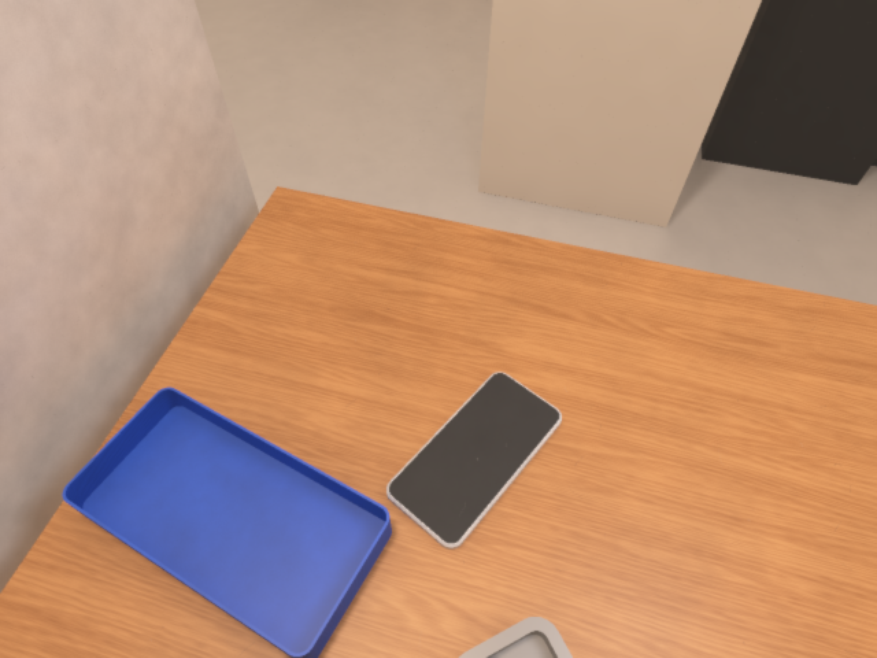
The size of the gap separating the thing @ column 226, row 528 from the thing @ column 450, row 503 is 1 cm.
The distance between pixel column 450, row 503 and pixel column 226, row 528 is 16 cm.
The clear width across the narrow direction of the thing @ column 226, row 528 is 10 cm.
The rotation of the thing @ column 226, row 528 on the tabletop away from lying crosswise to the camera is 29°.
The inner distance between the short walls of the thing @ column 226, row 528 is 21 cm.
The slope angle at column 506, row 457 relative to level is 0°.
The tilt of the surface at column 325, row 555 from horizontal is 0°.
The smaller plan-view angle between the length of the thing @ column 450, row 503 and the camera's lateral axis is 49°.
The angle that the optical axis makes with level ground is 53°.
